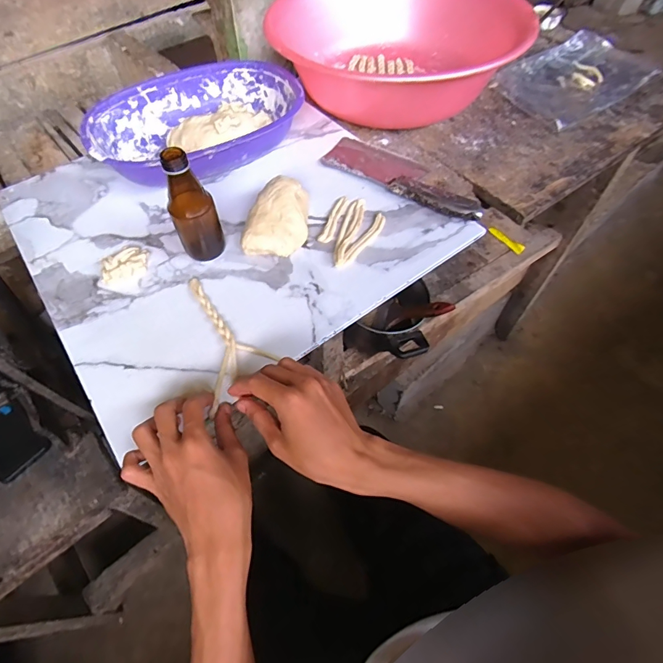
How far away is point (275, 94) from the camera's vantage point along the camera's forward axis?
2.085 ft

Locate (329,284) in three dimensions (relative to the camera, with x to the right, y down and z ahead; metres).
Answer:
(-0.004, -0.056, 0.480)

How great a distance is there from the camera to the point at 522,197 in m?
0.583

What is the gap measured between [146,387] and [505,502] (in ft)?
1.156

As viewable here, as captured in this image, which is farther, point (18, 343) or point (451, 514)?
point (18, 343)

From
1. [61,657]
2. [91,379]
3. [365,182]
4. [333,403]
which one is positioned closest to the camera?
[333,403]

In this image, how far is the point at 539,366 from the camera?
144.6 cm

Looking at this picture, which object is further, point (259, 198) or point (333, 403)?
point (259, 198)

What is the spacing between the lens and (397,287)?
483mm

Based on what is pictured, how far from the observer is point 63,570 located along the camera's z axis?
2.782 ft

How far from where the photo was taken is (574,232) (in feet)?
3.330

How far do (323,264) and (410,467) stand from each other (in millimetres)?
257

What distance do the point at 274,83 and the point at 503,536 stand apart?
0.671 m

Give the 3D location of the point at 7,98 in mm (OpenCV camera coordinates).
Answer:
(-1039, -745, 1239)

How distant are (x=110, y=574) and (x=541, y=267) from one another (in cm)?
130.9

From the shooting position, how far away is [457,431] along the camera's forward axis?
127.1 centimetres

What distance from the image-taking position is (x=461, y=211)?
524 millimetres

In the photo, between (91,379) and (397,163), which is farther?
(397,163)

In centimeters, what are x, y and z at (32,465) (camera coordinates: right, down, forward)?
(-43.8, 19.6, 57.7)

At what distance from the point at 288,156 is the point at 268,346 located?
0.341 metres

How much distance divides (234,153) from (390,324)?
1.365 feet

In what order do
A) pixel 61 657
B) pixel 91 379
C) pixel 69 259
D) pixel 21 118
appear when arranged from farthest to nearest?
pixel 21 118 > pixel 61 657 > pixel 69 259 > pixel 91 379

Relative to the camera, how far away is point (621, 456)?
4.373 feet
